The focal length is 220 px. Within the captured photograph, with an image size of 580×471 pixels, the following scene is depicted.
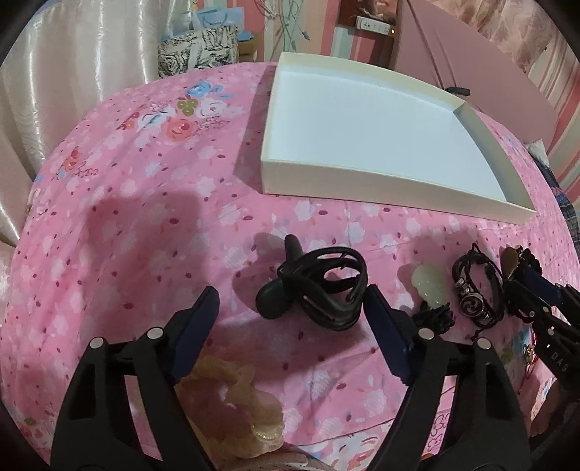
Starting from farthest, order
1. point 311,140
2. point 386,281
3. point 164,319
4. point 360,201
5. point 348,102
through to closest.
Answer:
1. point 348,102
2. point 311,140
3. point 360,201
4. point 386,281
5. point 164,319

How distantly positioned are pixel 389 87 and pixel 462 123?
0.145 metres

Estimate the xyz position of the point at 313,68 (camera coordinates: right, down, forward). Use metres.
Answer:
(0.034, -0.230, 0.257)

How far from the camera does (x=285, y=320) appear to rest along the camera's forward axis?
11.7cm

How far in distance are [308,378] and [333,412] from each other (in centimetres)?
2.7

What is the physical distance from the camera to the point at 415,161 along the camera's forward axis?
19.1cm

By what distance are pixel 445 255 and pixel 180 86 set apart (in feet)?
1.188

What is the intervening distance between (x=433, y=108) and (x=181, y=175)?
0.369 m

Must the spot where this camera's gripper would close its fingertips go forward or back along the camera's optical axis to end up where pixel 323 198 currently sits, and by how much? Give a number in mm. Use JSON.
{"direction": "forward", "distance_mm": 30}

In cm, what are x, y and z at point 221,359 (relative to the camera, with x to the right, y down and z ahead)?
(-3.6, 6.8, 10.1)

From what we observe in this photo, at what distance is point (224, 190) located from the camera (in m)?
0.156

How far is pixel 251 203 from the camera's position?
0.504 feet

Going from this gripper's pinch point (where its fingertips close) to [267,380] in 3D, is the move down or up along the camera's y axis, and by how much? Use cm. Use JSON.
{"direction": "down", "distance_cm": 4.5}

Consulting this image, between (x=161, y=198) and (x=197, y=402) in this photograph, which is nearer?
(x=197, y=402)

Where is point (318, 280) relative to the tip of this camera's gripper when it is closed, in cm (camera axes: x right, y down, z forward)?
(1.4, -1.0, -2.3)

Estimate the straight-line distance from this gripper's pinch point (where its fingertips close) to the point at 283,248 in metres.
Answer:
0.026

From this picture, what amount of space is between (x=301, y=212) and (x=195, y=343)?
0.349 ft

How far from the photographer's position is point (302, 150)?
18.2 cm

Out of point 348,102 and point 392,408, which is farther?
point 348,102

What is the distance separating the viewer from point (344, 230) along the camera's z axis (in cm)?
14.9

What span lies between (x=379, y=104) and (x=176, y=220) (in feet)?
0.881

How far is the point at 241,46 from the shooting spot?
0.490m

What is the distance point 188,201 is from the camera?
0.148 m

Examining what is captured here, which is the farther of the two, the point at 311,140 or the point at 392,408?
the point at 311,140

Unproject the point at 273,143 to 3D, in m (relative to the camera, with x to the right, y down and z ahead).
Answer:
(-0.014, -0.075, 0.183)

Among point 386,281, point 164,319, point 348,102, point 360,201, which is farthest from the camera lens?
point 348,102

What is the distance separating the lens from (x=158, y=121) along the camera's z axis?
16.6cm
